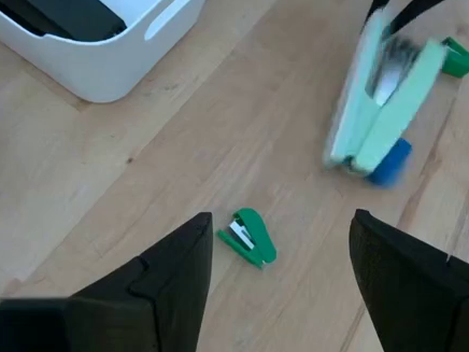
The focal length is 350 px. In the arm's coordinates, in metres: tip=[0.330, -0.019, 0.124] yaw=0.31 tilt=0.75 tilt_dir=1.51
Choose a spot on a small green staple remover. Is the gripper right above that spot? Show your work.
Small green staple remover: at (250, 237)
Where the gripper would land: (199, 255)
Gap right in the picture ≈ 0.029 m
Gap up in the picture ≈ 0.012 m
Picture right, in the arm's axes = (cos(yaw), sin(yaw)) = (cos(0.31), sin(0.31)) = (0.952, 0.305)
Picture up, in the arm's axes = (-sin(yaw), cos(yaw)) = (-0.305, 0.952)
Move = gap right · picture right + gap up · picture up = 0.029 · (0.952, 0.305) + 0.012 · (-0.305, 0.952) = (0.024, 0.020) m
Target = tip + move = (0.330, -0.019) + (0.024, 0.020) = (0.354, 0.001) m
Distance to move = √(0.024² + 0.020²) = 0.031 m
Lined up (within 0.02 m)? 0.031 ≥ 0.02, so no
